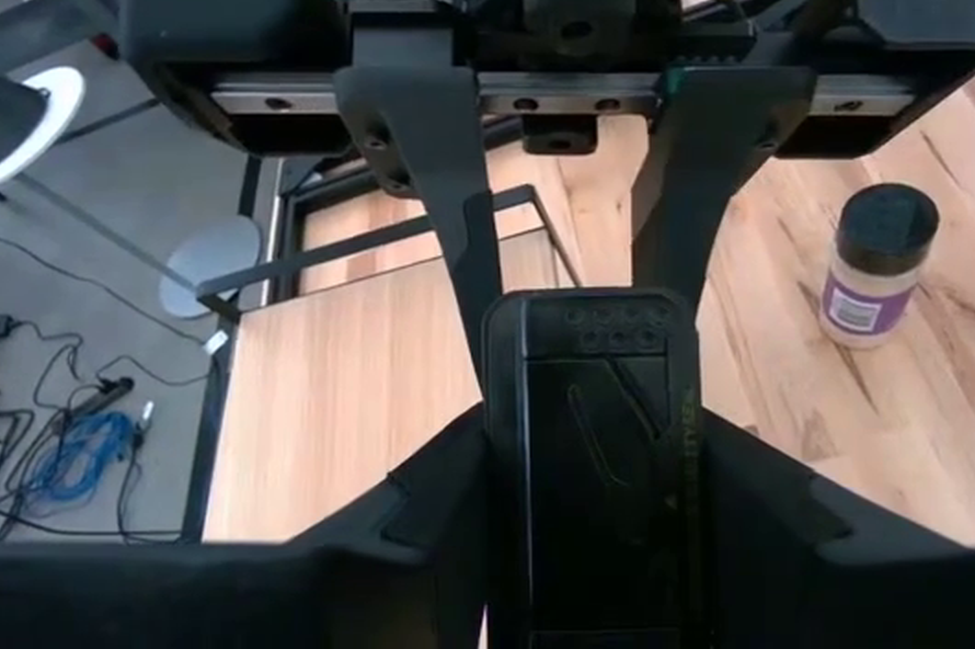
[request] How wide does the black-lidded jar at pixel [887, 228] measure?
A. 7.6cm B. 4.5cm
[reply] B.
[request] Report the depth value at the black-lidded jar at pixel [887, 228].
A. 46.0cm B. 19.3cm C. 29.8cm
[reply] C.
